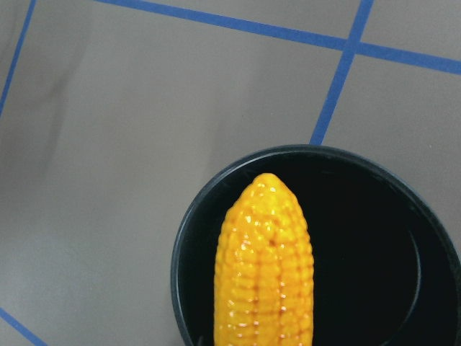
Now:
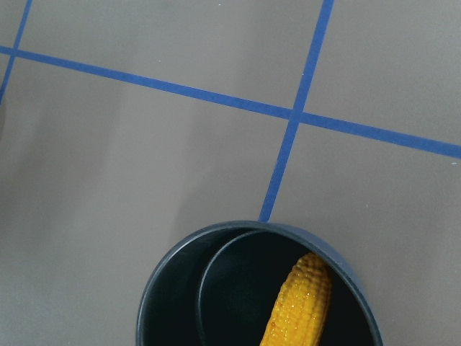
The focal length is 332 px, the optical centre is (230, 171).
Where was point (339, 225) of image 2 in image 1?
[396, 167]
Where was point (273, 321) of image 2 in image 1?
moved
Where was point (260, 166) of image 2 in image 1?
[307, 103]
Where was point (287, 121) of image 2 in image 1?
[340, 52]
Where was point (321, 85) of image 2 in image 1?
[383, 11]
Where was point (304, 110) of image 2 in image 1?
[361, 40]
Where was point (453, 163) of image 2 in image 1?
out of view
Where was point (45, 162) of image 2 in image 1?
[67, 102]
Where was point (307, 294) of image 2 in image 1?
moved
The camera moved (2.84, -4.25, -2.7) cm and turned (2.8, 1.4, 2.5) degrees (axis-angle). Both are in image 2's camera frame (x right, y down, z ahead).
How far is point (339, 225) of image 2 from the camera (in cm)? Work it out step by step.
Same point in image 1: (396, 167)
Lens distortion: small
Without the rotation = (396, 167) rotated by (-2.8, -1.4, -2.5) degrees = (386, 176)
Parallax in y = 176 - 225 = -49 px
Pixels from centre = 176 - 171 = 5 px
Depth = (focal length × move down - pixels from centre × move ahead) / parallax = (332 × (-4.25) - 5 × (-2.7)) / (-49) = (-1411 - (-13.5)) / (-49) = -1397.5 / (-49) = 28.5 cm
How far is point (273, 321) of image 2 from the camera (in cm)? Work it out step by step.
Same point in image 1: it moved, so can't triangulate
Depth ≈ 27.0 cm
